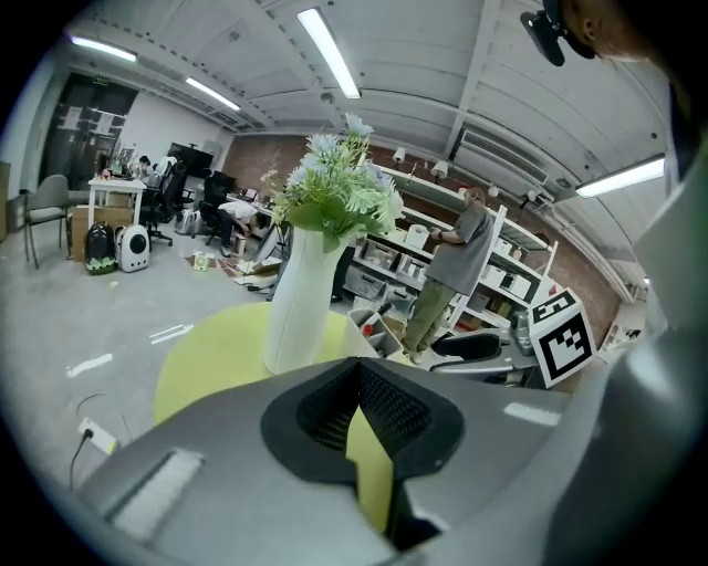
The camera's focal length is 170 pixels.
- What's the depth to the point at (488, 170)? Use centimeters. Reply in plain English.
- The estimated depth of the point at (488, 170) from the camera is 175.7 cm.
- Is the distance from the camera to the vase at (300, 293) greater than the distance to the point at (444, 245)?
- nope
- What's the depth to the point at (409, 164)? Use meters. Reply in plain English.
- The point at (409, 164) is at a depth of 2.327 m.
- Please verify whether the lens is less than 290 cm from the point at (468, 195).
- yep
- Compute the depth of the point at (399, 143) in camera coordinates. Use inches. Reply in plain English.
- Seen from the camera, the point at (399, 143) lies at a depth of 87.6 in.
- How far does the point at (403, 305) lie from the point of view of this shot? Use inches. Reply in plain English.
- From where the picture was taken, the point at (403, 305) is about 82.7 in away.
